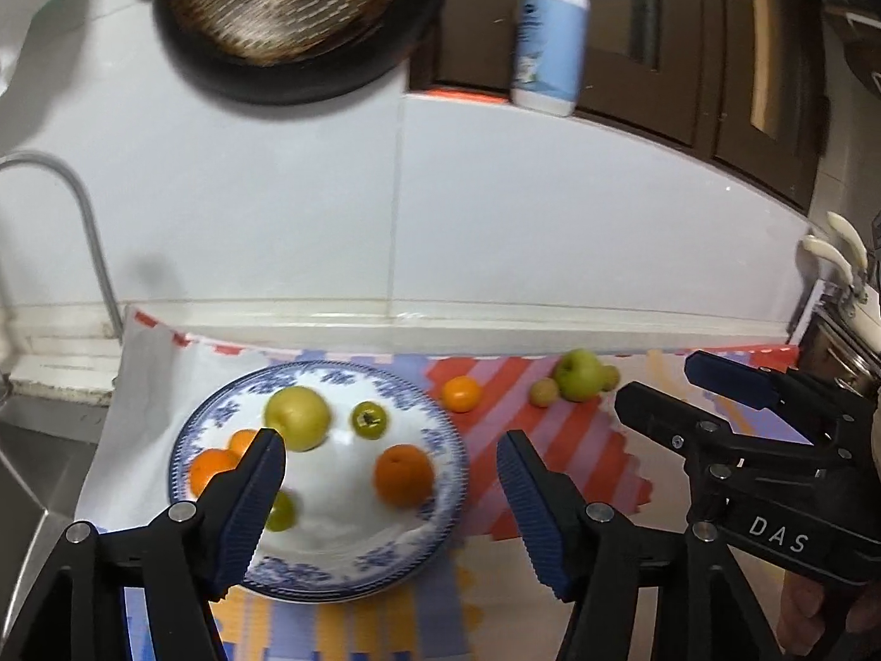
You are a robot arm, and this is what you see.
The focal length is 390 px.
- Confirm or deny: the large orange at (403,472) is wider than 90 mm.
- No
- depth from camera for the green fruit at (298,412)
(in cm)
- 26.3 cm or so.
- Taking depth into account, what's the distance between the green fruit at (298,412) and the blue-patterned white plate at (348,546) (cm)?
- Best guess: 9.8 cm.
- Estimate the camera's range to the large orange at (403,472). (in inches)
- About 9.3 in.
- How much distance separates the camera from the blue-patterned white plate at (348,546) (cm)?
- Somewhere near 21.7 cm.
